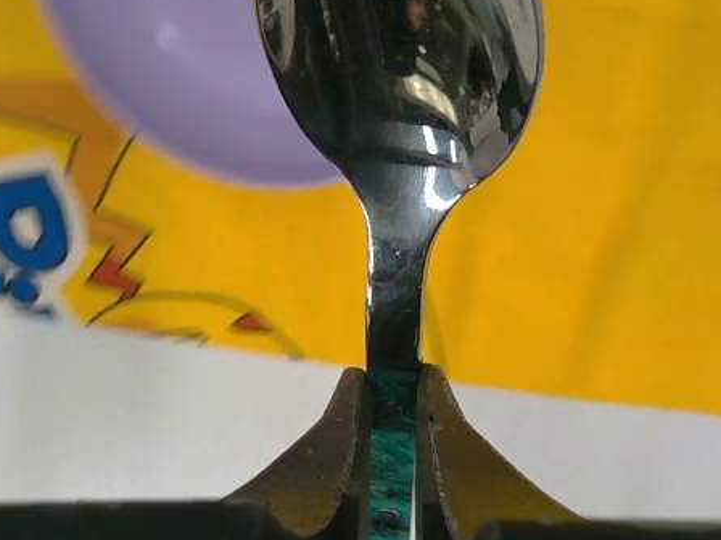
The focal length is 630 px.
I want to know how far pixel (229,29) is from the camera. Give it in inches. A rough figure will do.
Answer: 11in from the camera.
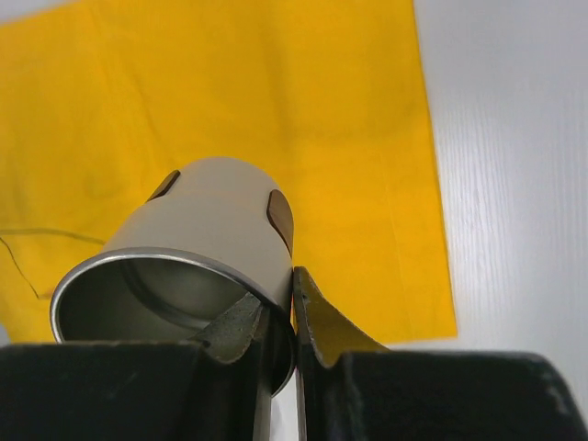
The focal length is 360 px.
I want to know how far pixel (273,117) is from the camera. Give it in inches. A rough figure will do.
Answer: 12in from the camera.
